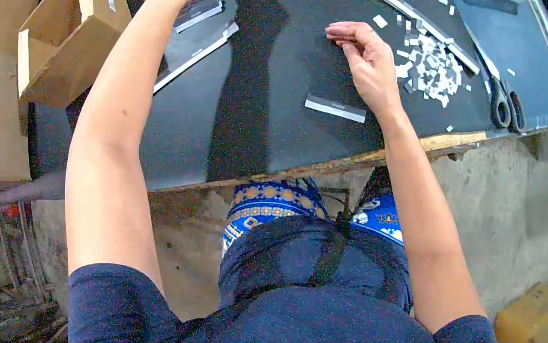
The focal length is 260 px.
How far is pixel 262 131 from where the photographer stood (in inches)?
14.34

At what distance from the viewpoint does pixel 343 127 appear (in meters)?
0.346

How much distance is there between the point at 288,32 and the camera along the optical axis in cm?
34.9

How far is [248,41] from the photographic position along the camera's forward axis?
35.9 cm

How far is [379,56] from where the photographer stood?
0.275 meters

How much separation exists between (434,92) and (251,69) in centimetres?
27.6

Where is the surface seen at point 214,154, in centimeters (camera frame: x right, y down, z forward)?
(-8.6, -2.4, 37.0)

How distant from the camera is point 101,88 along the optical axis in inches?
8.22

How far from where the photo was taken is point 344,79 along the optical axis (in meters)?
0.340

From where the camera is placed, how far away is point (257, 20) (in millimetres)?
356

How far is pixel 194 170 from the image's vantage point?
0.377m

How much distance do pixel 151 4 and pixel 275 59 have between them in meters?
0.190

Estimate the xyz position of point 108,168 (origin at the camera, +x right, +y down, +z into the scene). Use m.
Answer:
(-0.145, -0.001, 0.198)

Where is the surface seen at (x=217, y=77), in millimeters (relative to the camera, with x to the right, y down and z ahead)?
(-82, -141, 370)
